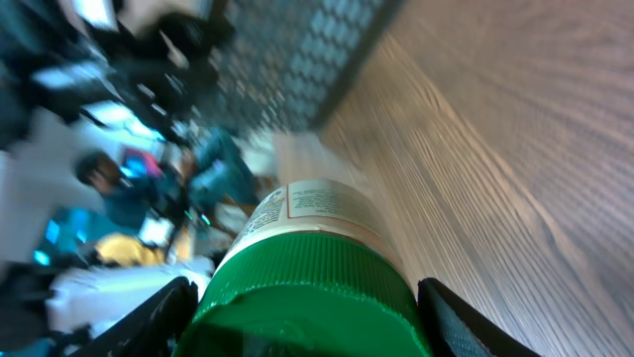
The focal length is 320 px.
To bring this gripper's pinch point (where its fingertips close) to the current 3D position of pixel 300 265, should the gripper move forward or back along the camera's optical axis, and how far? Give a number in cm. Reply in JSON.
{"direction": "back", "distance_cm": 1.7}

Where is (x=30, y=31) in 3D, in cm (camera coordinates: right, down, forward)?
(-26.8, -13.7, 30.1)

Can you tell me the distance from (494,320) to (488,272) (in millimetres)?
41

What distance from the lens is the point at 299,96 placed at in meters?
0.566

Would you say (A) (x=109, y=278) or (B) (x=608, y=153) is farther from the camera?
(A) (x=109, y=278)

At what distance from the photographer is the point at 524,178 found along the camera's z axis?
28.1cm

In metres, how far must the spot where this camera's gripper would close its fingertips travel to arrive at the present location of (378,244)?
0.025

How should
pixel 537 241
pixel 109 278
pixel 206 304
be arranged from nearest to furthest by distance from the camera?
pixel 206 304
pixel 537 241
pixel 109 278

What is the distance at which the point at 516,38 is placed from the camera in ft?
1.045

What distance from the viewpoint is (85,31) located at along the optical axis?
28.6cm

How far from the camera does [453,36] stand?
394 mm

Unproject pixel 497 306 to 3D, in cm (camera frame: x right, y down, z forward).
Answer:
(15.9, 11.3, 27.7)

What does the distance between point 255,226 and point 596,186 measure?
0.263 meters

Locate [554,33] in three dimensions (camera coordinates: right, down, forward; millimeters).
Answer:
(216, -129, 287)

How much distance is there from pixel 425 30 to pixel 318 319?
461 millimetres

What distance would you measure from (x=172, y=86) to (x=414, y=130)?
0.947 ft

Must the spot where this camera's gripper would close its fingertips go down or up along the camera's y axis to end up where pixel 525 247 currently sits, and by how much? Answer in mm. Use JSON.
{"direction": "down", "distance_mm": 24}

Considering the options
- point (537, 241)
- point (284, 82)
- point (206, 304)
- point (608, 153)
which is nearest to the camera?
point (206, 304)

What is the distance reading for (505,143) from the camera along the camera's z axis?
0.304 metres

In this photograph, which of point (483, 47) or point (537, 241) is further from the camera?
point (483, 47)

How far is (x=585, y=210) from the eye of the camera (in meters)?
0.237

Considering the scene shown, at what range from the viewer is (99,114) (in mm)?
351

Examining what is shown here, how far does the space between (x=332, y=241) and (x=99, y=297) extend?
1.480ft

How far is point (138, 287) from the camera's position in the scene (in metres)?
0.433

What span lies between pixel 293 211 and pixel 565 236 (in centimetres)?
24.6

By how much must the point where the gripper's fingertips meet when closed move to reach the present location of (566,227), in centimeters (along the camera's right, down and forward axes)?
(19.4, 0.4, 15.1)

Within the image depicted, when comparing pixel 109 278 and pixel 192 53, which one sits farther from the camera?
pixel 109 278
